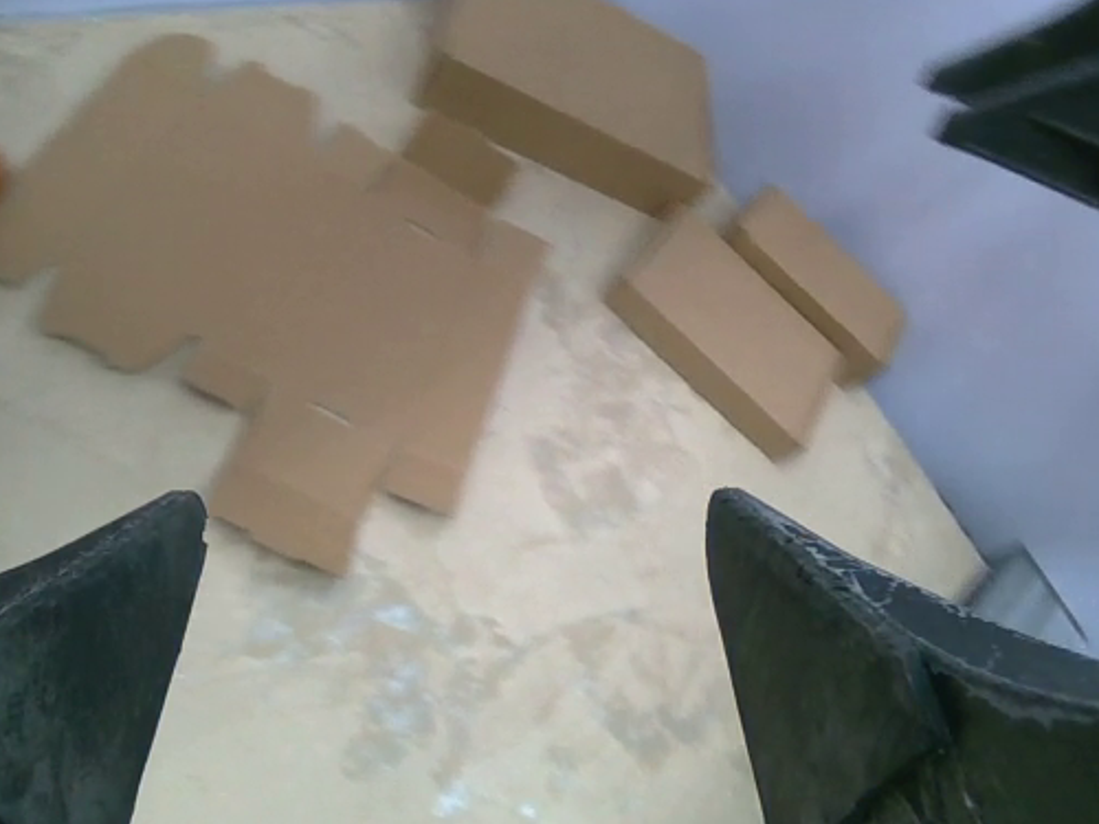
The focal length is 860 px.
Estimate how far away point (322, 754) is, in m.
0.446
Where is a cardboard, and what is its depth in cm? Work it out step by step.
Position in the image: (689, 297)
Edges: (646, 253), (816, 419)
Size in the image = sqrt((816 - 646)^2 + (419 - 253)^2) = 238 px
True size: about 19.9 cm
Distance = focal length * true size / size in the image = 860 * 19.9 / 238 = 71.9 cm
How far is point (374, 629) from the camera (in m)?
0.490
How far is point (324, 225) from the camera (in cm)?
60.5
